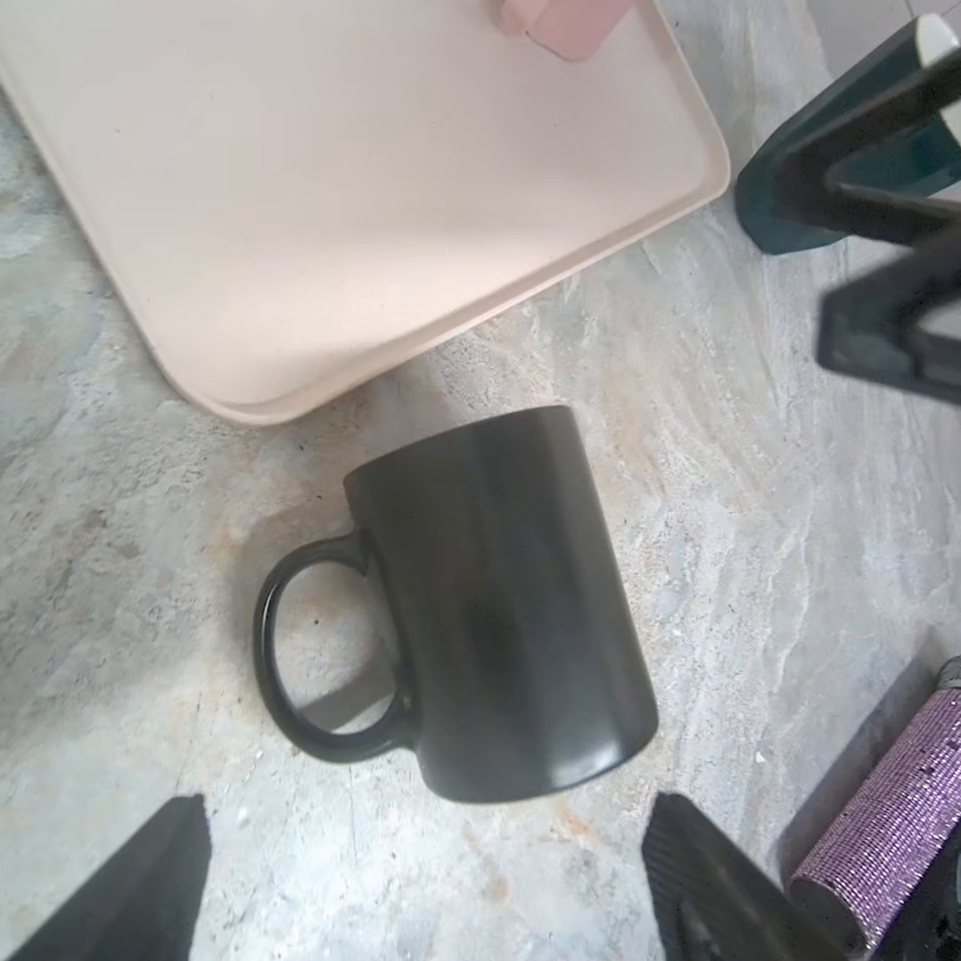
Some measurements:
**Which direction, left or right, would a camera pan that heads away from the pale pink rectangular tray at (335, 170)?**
right

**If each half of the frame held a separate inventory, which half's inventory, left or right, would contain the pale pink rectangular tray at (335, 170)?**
left

